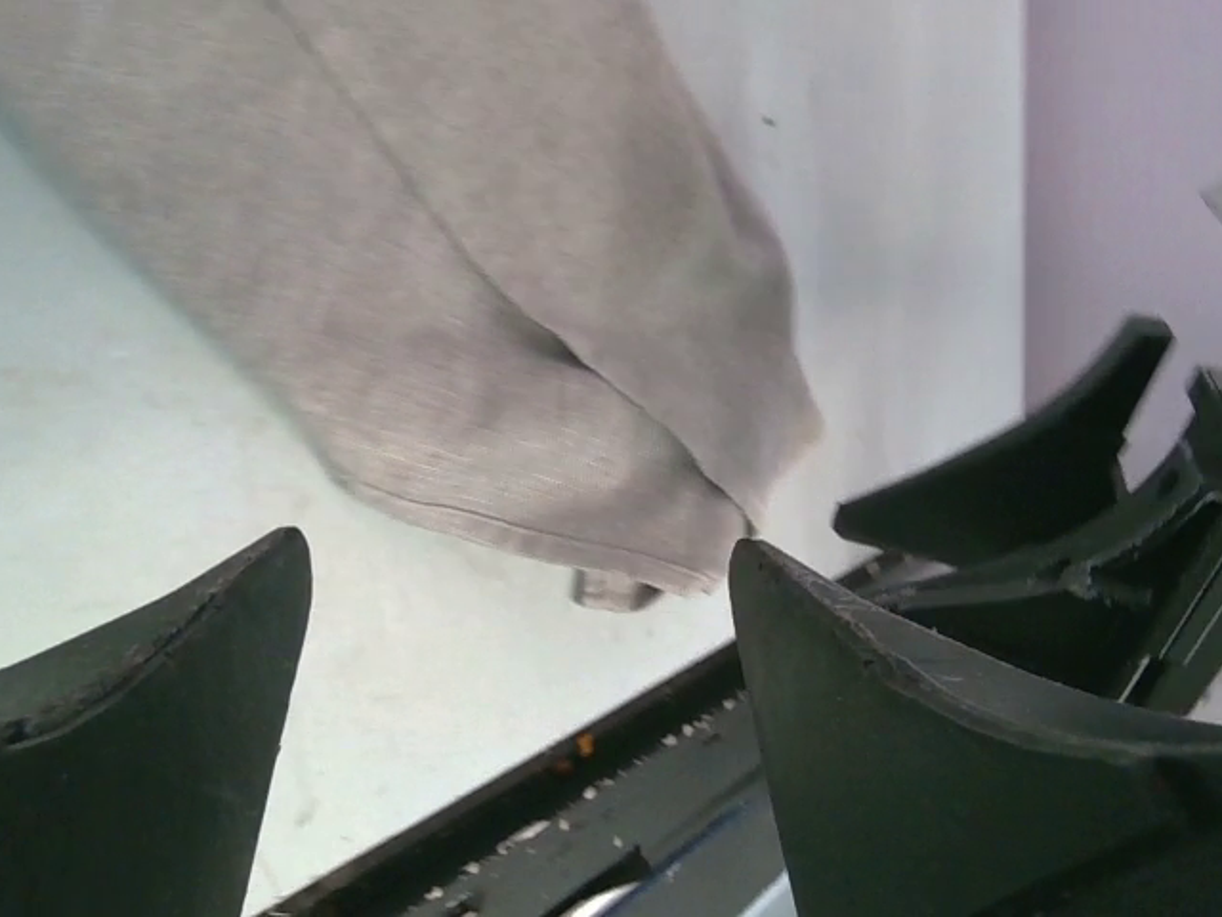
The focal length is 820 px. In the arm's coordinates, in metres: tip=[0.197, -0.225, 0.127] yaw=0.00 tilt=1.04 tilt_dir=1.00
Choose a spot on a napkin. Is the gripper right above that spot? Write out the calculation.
Napkin: pixel (478, 287)
Going straight down, the gripper lands at: (241, 505)
Offset right in the picture: about 0.087 m
Offset up in the picture: about 0.071 m
Picture right, in the arm's axes = (cos(yaw), sin(yaw)) = (cos(0.00), sin(0.00)) = (1.000, 0.000)
Picture up, in the arm's axes = (-sin(yaw), cos(yaw)) = (0.000, 1.000)
Move = offset right * picture right + offset up * picture up = 0.087 * (1.000, 0.000) + 0.071 * (0.000, 1.000) = (0.087, 0.071) m
Goal = tip + move = (0.197, -0.225) + (0.087, 0.071) = (0.284, -0.154) m
Length of the move = sqrt(0.087^2 + 0.071^2) = 0.112 m
Lined up (within 0.02 m)? 0.112 >= 0.02, so no
